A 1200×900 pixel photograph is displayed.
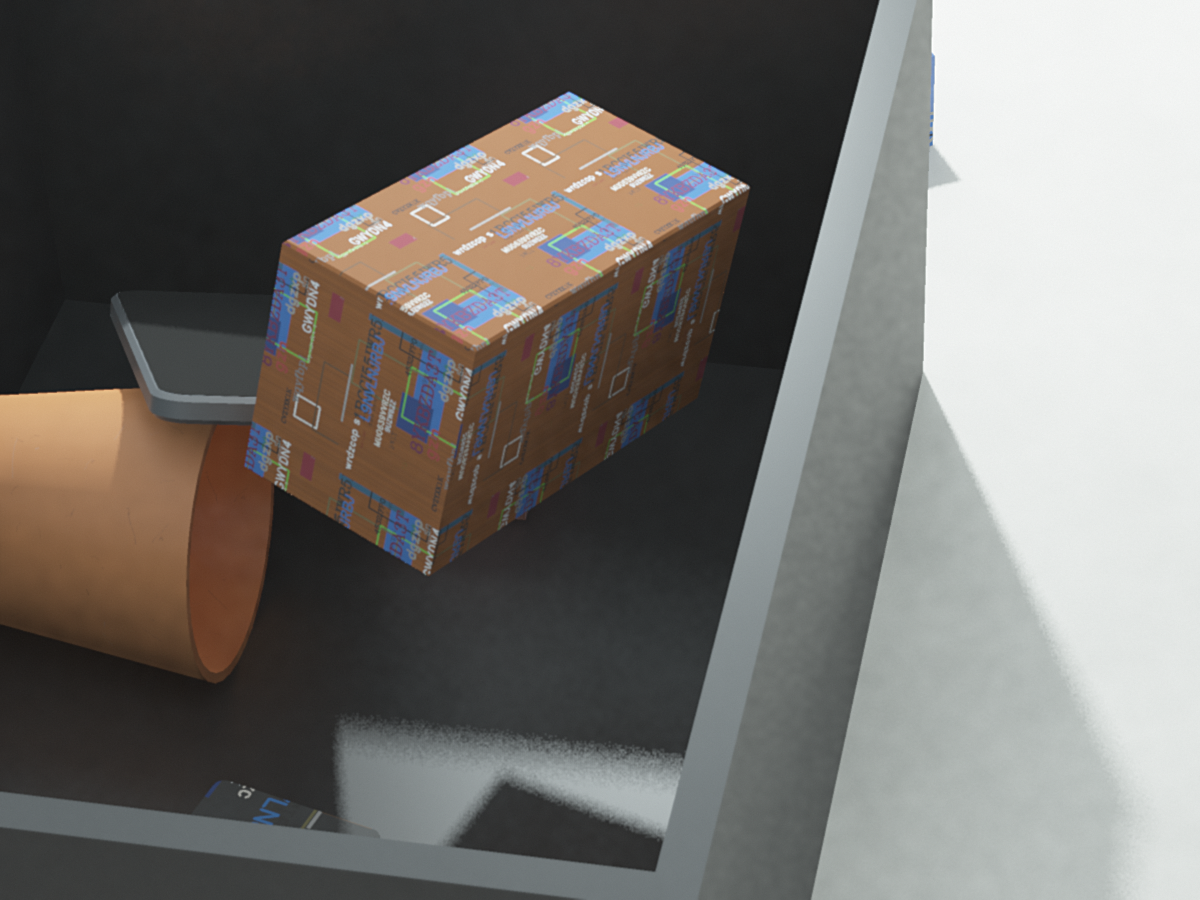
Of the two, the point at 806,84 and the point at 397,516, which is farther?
the point at 806,84

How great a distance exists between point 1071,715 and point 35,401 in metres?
0.32

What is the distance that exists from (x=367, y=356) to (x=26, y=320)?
28.9 cm

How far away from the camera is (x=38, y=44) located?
3.836 ft

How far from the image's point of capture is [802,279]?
46.02 inches

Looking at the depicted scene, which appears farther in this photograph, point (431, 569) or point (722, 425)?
point (722, 425)

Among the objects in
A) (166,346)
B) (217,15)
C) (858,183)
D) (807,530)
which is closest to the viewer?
(807,530)

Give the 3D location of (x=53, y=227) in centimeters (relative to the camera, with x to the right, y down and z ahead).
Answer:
(-18.1, -7.4, 121.7)

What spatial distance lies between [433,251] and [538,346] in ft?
0.12

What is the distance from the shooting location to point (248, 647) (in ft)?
3.62

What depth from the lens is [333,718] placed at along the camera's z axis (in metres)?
1.08

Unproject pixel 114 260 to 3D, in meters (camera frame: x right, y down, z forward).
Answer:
(-0.162, -0.063, 1.221)

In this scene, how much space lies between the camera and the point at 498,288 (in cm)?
94.5

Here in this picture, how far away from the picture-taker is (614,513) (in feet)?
3.75

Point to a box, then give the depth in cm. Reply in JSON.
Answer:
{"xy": [491, 328], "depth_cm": 92.9}

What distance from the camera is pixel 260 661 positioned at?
1.10m

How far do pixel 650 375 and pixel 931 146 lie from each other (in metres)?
0.30

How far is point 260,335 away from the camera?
3.602 feet
